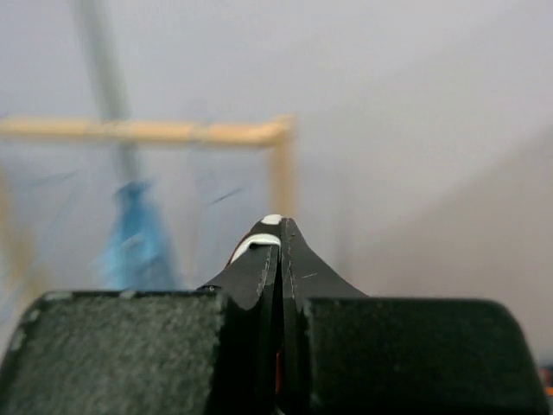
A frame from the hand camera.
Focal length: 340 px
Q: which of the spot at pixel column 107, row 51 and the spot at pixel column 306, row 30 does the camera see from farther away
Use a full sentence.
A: Comparing the spot at pixel column 107, row 51 with the spot at pixel column 306, row 30, the object at greater depth is the spot at pixel column 107, row 51.
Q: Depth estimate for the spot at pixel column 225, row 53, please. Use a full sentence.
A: The camera sees the spot at pixel column 225, row 53 at a depth of 59.1 cm.
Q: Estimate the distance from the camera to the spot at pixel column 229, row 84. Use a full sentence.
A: The camera sees the spot at pixel column 229, row 84 at a depth of 61.5 cm.
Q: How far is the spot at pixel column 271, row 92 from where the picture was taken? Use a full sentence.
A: From the look of it, the spot at pixel column 271, row 92 is 59.5 cm from the camera.
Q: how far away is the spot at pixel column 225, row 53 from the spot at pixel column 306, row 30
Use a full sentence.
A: The direct distance between the spot at pixel column 306, row 30 and the spot at pixel column 225, row 53 works out to 15.1 cm.
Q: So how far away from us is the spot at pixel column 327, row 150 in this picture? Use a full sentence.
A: The camera sees the spot at pixel column 327, row 150 at a depth of 60.0 cm.
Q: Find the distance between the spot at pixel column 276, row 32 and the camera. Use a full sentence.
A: In camera coordinates, the spot at pixel column 276, row 32 has a depth of 54.7 cm.
